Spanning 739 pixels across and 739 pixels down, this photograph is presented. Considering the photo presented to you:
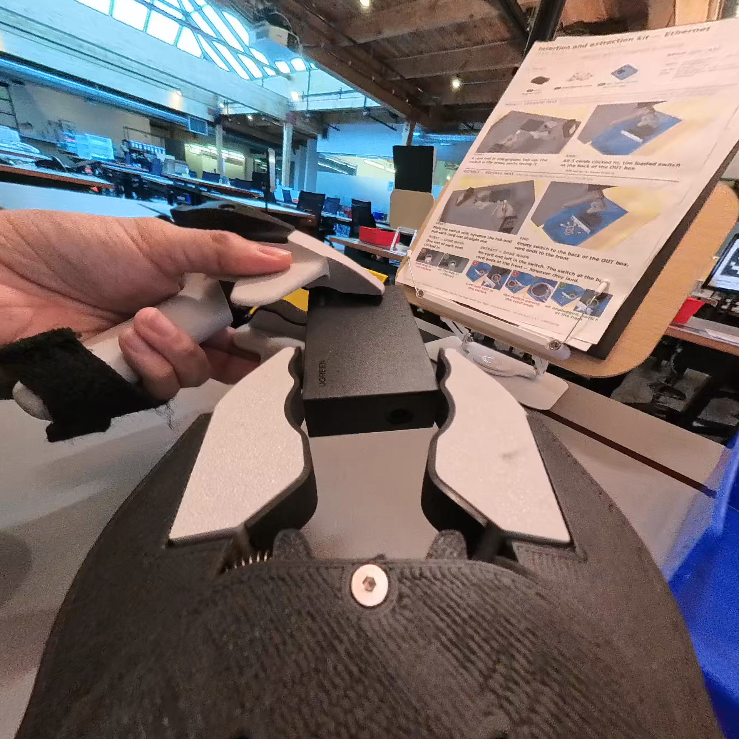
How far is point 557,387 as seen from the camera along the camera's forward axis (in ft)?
1.645

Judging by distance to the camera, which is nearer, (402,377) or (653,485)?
(402,377)

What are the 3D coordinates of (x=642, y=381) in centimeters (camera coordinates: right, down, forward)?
(214.2, 9.5, 243.5)

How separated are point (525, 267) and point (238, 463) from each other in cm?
42.4

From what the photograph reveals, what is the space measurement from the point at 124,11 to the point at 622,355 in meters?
7.675

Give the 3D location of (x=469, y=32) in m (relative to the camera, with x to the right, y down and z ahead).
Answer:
(1.413, -4.743, 4.369)

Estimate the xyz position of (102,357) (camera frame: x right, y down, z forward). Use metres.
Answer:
(-0.119, -0.005, 0.138)

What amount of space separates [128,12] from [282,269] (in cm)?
760.6

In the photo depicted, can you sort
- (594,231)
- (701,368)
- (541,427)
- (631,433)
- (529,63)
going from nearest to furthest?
(541,427) < (594,231) < (631,433) < (529,63) < (701,368)

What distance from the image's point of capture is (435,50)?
4.929 m

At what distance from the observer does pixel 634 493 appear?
0.305 m

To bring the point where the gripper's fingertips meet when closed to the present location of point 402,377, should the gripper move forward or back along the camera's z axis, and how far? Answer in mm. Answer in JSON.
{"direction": "back", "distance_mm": 27}

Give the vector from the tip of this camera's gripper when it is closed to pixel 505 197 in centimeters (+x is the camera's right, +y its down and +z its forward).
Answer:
(19.0, -23.2, 28.8)

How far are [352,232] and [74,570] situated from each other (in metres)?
4.763

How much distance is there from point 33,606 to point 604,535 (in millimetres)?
238

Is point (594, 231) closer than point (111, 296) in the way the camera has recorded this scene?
No

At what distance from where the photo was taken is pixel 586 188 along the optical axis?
38.1cm

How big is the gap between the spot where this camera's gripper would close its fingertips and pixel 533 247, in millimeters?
360

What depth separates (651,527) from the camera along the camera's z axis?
10.54 inches

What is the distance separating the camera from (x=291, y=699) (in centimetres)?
3.9

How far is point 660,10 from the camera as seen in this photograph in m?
2.687

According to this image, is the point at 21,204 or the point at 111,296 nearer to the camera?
the point at 111,296

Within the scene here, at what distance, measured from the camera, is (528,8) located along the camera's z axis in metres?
3.557

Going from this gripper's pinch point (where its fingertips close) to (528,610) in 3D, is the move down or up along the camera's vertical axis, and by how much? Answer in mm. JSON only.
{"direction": "down", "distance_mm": 45}

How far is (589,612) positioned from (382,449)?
248mm

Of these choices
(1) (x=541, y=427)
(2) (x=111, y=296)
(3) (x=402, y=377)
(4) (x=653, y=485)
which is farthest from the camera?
(4) (x=653, y=485)

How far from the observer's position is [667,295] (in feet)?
1.042
